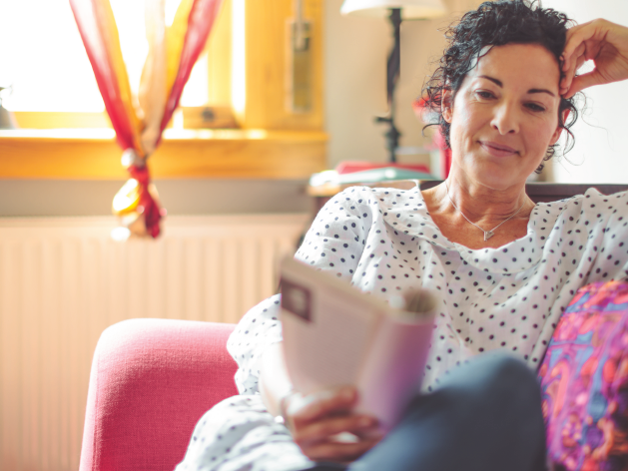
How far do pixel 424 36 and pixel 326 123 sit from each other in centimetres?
46

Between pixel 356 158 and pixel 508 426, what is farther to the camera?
pixel 356 158

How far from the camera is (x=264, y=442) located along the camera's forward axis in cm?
82

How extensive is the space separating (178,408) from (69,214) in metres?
1.11

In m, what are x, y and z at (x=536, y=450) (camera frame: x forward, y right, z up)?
(0.72, 0.24, -0.23)

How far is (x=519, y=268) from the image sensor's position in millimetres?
1076

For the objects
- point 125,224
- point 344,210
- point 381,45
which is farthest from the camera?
point 381,45

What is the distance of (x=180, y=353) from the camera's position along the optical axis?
120 centimetres

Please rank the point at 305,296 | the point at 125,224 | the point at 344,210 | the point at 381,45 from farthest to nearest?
1. the point at 381,45
2. the point at 125,224
3. the point at 344,210
4. the point at 305,296

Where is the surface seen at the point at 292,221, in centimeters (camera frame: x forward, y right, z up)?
(209, -7, 5)

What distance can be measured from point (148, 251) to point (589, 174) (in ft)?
4.05

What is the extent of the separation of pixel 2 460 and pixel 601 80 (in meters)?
1.83

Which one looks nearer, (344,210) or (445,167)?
(344,210)

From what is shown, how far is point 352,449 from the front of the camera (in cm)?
70

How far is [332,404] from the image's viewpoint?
68cm

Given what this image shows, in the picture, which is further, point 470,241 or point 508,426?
point 470,241

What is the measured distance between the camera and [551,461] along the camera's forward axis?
2.60 feet

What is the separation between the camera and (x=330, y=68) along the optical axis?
2252 mm

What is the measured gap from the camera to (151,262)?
1.99 m

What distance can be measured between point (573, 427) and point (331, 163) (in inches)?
63.6

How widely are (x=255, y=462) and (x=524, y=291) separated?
0.49m

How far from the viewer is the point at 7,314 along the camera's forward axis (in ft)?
6.22

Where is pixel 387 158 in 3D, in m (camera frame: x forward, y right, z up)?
(2.20, 0.24, 0.25)
